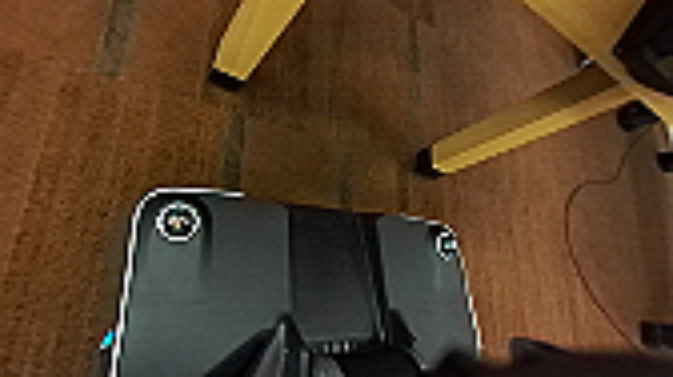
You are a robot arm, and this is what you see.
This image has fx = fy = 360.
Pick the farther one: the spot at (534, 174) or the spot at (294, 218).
the spot at (534, 174)

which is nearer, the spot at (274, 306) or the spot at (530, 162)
the spot at (274, 306)

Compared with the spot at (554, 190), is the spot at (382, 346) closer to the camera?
yes

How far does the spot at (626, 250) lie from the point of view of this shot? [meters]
1.9 m

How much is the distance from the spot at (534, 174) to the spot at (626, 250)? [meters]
0.8 m

